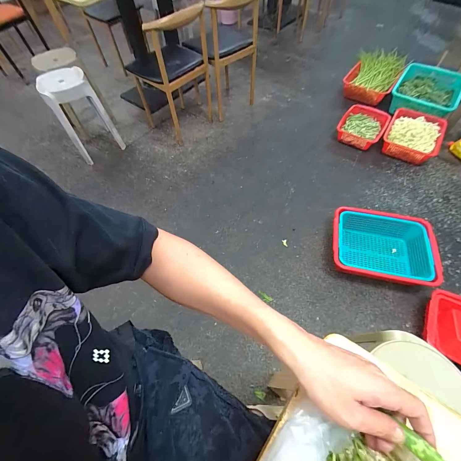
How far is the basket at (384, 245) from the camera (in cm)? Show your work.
Opposite edges: (336, 236), (434, 257)
Real span ≈ 47.3 cm
Span in pixels = √((434 − 336)² + (257 − 236)²) = 100 px
Focal length ≈ 240 px
Distance from the camera = focal length × real span / span in pixels = 240 × 47.3 / 100 = 113.5 cm
